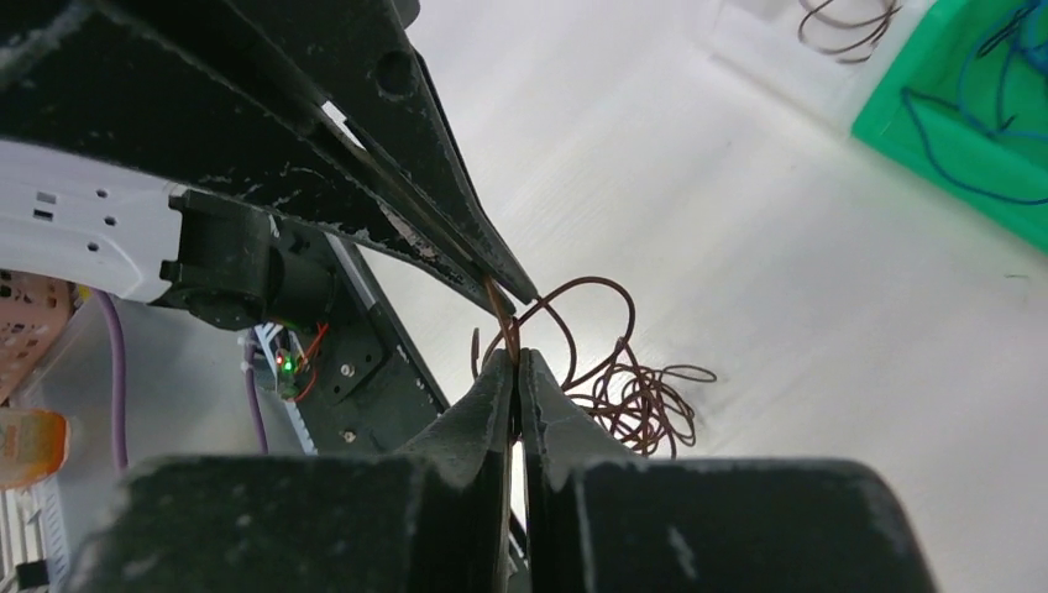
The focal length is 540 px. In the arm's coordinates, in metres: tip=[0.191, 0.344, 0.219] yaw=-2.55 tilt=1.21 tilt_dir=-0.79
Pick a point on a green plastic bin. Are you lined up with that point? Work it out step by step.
Green plastic bin: at (999, 163)
Spot straight below the gripper: (669, 408)
Offset right in the image ≈ 0.168 m
Offset up in the image ≈ 0.103 m
Image right, in the arm's axes = (cos(yaw), sin(yaw)) = (cos(-2.55), sin(-2.55)) = (-0.830, -0.558)
Image up, in the arm's axes = (-sin(yaw), cos(yaw)) = (0.558, -0.830)
Move = offset right * image right + offset up * image up = 0.168 * (-0.830, -0.558) + 0.103 * (0.558, -0.830) = (-0.082, -0.179) m
Target = tip + move = (0.191, 0.344) + (-0.082, -0.179) = (0.109, 0.165) m
Length of the move = sqrt((-0.082)^2 + (-0.179)^2) = 0.197 m
Lined up (within 0.02 m)? 0.197 >= 0.02, so no
